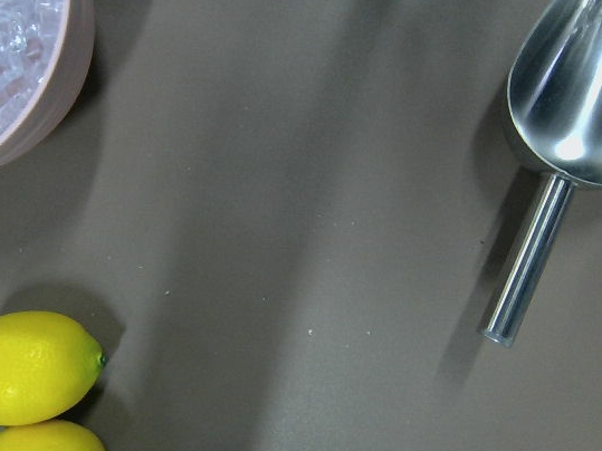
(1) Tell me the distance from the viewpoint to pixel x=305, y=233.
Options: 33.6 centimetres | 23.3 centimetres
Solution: 33.6 centimetres
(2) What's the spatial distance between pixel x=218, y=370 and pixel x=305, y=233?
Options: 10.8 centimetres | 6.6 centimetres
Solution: 10.8 centimetres
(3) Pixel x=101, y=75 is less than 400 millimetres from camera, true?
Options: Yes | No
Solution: Yes
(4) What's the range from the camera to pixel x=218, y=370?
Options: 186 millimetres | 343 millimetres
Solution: 343 millimetres
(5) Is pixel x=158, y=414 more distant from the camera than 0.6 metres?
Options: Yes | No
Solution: No
